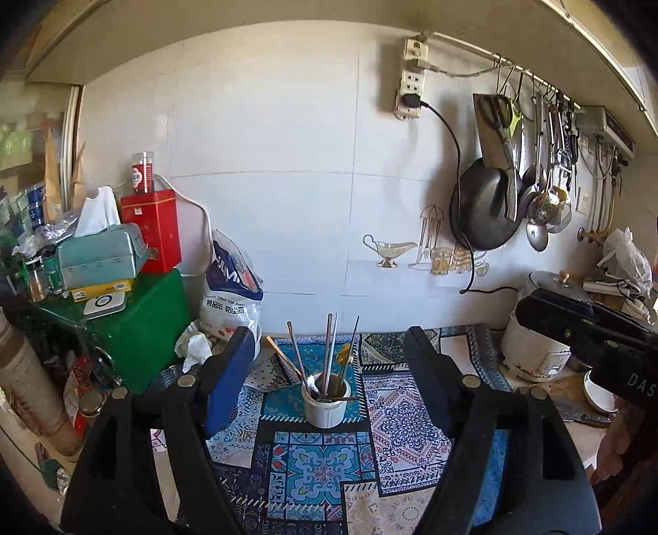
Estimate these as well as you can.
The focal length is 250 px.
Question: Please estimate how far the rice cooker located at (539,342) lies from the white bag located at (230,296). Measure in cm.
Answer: about 76.4 cm

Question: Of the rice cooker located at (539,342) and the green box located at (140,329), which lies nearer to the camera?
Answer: the green box

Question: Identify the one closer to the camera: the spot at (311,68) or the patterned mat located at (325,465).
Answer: the patterned mat located at (325,465)

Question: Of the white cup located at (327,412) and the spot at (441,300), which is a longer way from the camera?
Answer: the spot at (441,300)

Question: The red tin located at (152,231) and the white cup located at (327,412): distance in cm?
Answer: about 52.5 cm

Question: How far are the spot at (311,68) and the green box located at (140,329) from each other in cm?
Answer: about 63.9 cm

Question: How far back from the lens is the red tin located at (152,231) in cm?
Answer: about 46.1 cm

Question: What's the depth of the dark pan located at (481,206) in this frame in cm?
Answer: about 46.6 cm

